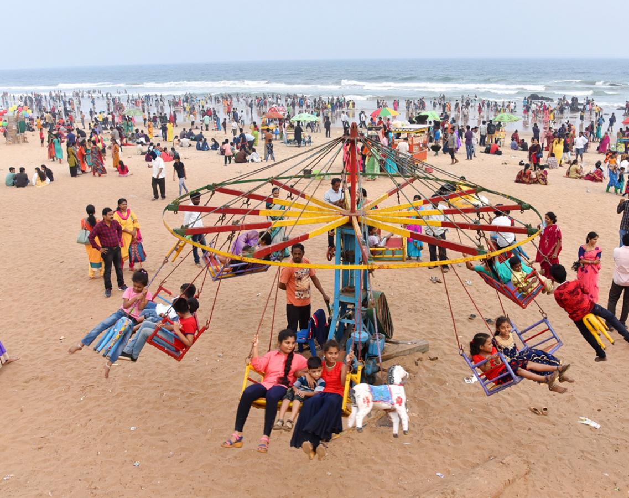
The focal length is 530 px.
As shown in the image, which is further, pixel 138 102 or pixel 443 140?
pixel 138 102

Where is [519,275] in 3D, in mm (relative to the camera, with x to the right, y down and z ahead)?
(2704, 347, 7055)

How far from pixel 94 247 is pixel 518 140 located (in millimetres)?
22141

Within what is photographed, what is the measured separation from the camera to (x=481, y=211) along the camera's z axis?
20.9ft

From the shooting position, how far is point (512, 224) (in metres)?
8.10

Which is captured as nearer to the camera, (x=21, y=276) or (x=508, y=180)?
(x=21, y=276)

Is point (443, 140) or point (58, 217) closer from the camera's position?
point (58, 217)

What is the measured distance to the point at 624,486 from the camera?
16.7 ft

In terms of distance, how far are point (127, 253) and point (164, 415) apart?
4.90 meters

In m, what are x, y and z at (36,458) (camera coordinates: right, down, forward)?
(-2.89, 2.17, 5.55)

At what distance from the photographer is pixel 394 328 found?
8.29 metres

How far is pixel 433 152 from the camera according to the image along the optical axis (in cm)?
2433

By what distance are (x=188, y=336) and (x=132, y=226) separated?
4760 mm

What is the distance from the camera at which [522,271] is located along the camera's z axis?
728cm

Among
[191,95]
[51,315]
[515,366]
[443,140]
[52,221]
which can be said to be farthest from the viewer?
[191,95]

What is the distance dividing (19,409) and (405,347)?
192 inches

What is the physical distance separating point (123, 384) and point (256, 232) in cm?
318

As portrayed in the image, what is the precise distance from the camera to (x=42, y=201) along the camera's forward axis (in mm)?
16422

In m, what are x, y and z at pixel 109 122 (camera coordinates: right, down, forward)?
(-13.86, -8.57, 36.06)

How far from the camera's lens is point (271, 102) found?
5262cm

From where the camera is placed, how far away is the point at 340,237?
645cm

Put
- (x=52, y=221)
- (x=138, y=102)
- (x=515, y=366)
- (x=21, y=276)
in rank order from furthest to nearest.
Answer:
(x=138, y=102), (x=52, y=221), (x=21, y=276), (x=515, y=366)

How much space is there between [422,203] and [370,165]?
1176 centimetres
